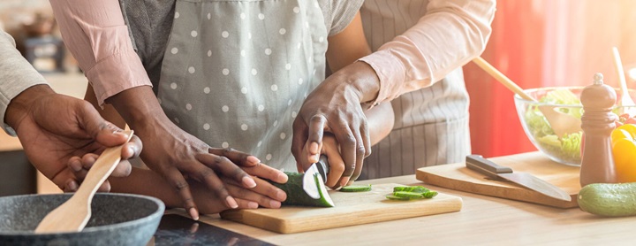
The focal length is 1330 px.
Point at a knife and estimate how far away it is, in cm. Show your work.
Location: (515, 177)
Edges: (466, 159), (571, 197)
Apparent size = √((571 − 466)² + (197 − 159)²) = 112 px
Physical size ≈ 20.3 cm
Depth = focal length × physical size ÷ apparent size = 1330 × 20.3 ÷ 112 = 241.1 cm
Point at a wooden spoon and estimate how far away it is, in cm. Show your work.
Location: (547, 111)
Edges: (474, 58), (577, 132)
Apparent size = √((577 − 474)² + (132 − 58)²) = 127 px
Physical size ≈ 25.2 cm
Depth = focal length × physical size ÷ apparent size = 1330 × 25.2 ÷ 127 = 263.9 cm
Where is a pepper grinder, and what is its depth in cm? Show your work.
Location: (597, 133)
Edges: (597, 182), (598, 73)
Apparent size = √((598 − 597)² + (182 − 73)²) = 109 px
Physical size ≈ 19.2 cm
Depth = focal length × physical size ÷ apparent size = 1330 × 19.2 ÷ 109 = 234.3 cm
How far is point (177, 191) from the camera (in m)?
2.224
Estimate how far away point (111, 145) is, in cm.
204.5
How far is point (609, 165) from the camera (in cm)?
236.7
